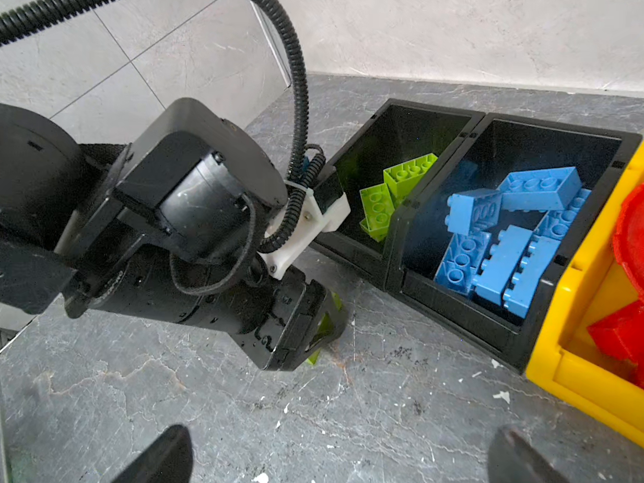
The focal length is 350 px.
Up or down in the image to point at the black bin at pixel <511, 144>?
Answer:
I'd say up.
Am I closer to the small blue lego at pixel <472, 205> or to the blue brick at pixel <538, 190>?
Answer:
Nearer: the small blue lego
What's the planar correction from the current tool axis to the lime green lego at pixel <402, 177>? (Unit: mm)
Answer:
Shift 72 mm to the right and 27 mm down.
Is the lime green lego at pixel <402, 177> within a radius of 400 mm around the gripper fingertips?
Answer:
yes
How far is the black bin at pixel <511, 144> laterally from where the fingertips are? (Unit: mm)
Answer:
It comes to 161 mm to the right.
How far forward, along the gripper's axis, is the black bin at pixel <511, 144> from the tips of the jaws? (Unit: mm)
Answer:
That'd be 263 mm.
